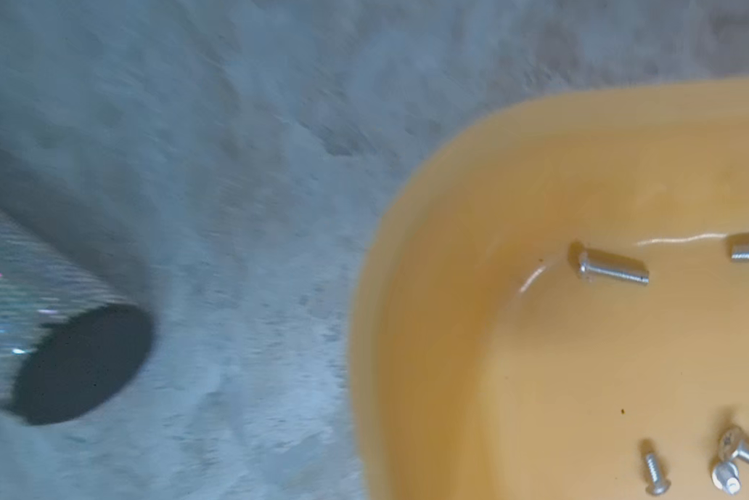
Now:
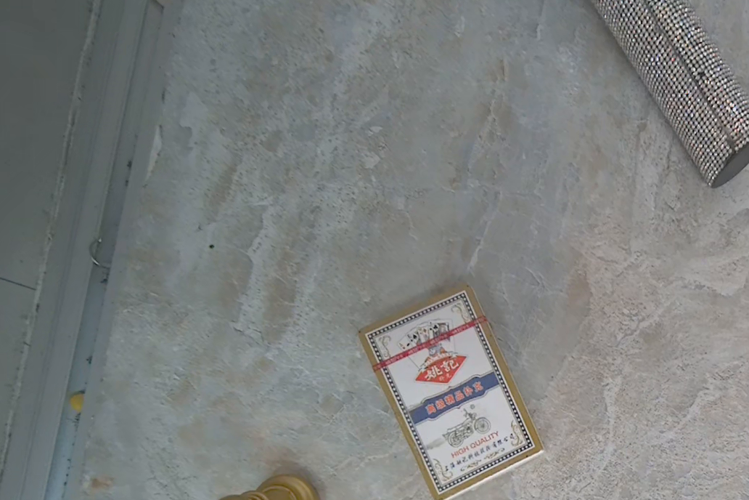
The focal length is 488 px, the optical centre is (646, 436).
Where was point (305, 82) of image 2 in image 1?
out of view
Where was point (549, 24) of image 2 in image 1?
out of view
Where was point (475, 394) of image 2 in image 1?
out of view
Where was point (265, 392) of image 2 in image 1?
out of view
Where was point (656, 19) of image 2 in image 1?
out of view
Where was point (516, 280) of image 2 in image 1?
out of view
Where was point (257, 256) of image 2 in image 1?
out of view
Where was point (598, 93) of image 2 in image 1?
out of view
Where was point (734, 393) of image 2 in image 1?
out of view
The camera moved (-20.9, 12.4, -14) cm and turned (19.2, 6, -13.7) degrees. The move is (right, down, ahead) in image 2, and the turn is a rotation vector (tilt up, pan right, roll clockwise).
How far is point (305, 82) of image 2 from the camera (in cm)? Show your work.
Match in image 1: out of view, so can't triangulate
Estimated depth: about 24.9 cm
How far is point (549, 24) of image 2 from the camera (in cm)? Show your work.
Match in image 1: out of view, so can't triangulate
Estimated depth: about 26.7 cm
